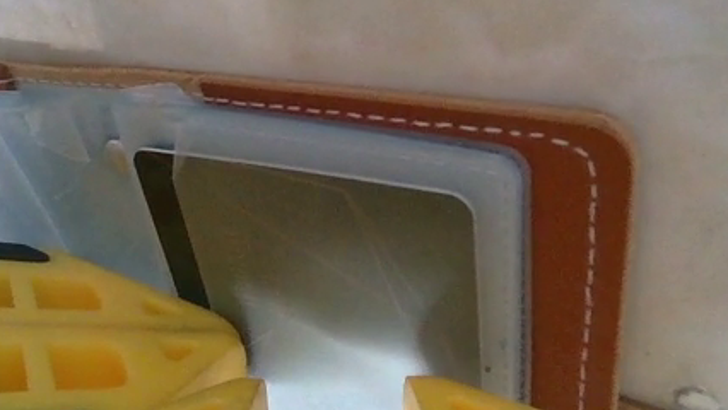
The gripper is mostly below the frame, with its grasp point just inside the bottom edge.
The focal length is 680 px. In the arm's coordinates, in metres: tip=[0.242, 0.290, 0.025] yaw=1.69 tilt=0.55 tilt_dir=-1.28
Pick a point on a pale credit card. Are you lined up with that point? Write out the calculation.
Pale credit card: at (334, 251)
Spot straight below the gripper: (373, 358)
Gap right in the image: about -0.007 m
Gap up in the image: about 0.018 m
Image right, in the arm's axes = (cos(yaw), sin(yaw)) = (cos(1.69), sin(1.69)) = (-0.119, 0.993)
Image up, in the arm's axes = (-sin(yaw), cos(yaw)) = (-0.993, -0.119)
Move = gap right * image right + gap up * image up = -0.007 * (-0.119, 0.993) + 0.018 * (-0.993, -0.119) = (-0.017, -0.009) m
New position = tip + move = (0.242, 0.290) + (-0.017, -0.009) = (0.225, 0.281) m
Distance to move = sqrt((-0.017)^2 + (-0.009)^2) = 0.019 m
Lined up (within 0.02 m)? 0.019 < 0.02, so yes
